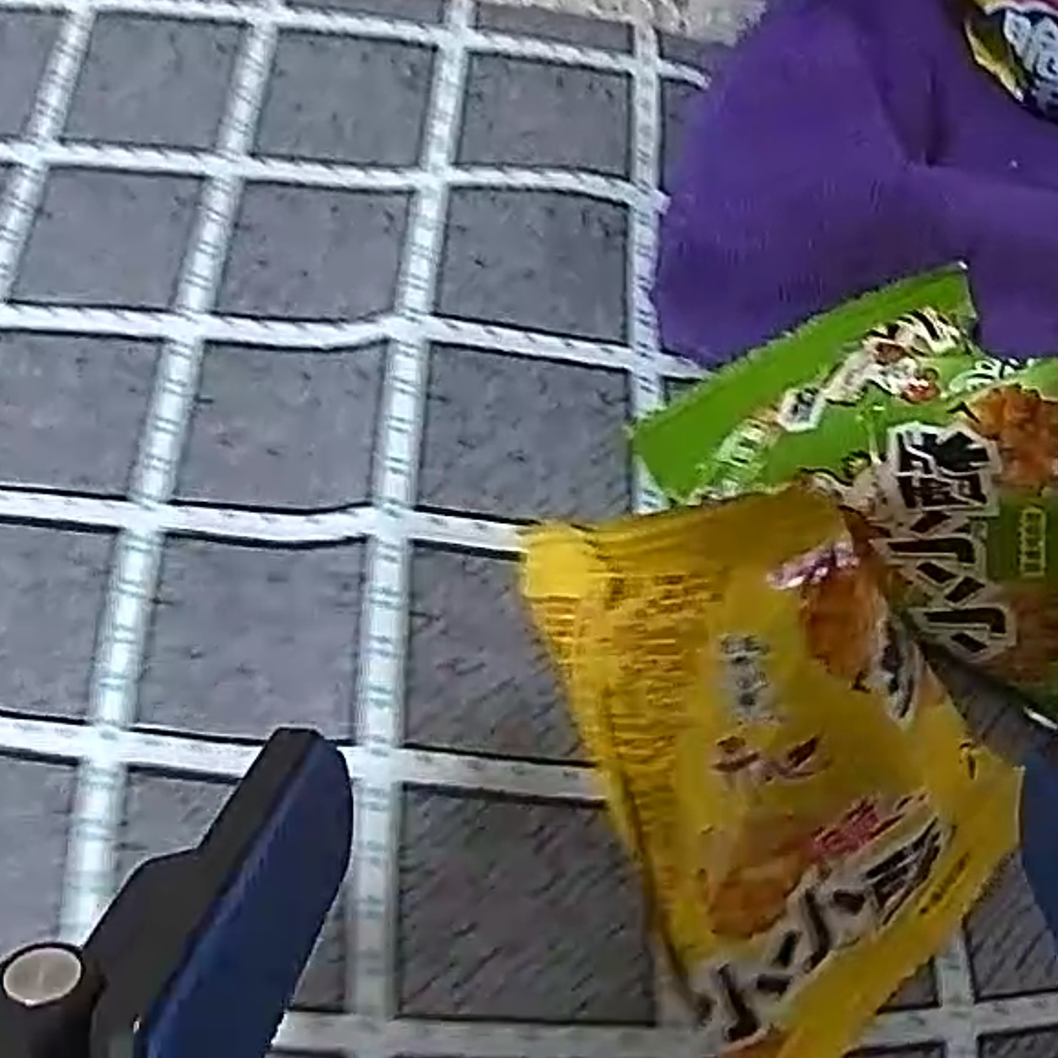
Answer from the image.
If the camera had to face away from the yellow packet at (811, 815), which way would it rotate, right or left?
left
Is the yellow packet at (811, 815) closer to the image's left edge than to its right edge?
no
